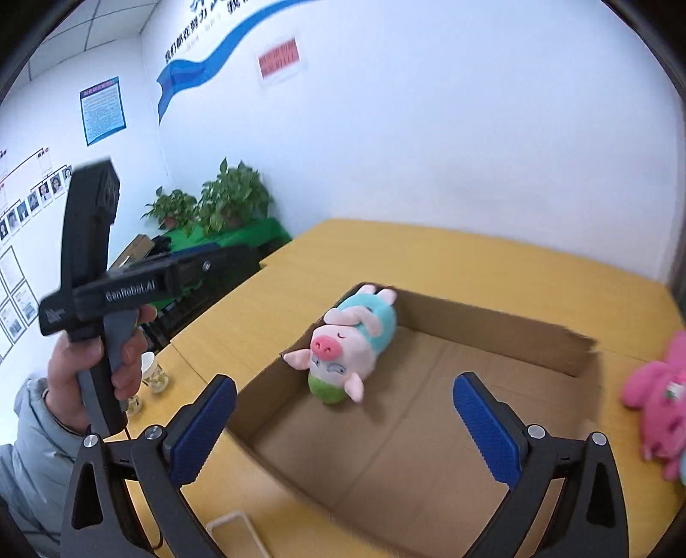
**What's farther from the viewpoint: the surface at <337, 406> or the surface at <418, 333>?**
The surface at <418, 333>.

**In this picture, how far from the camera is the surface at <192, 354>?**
21 in.

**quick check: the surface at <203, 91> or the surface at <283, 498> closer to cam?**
The surface at <283, 498>.

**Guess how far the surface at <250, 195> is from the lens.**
43 in.

